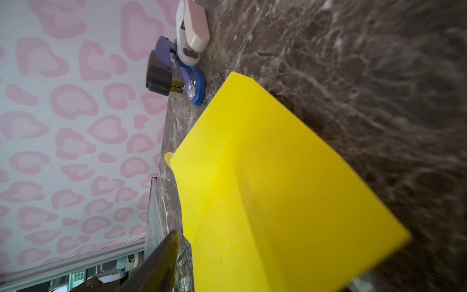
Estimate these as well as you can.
### What translation, sideways and vertical only, points the jaws at the yellow envelope?
3.2 cm right, then 0.8 cm up.

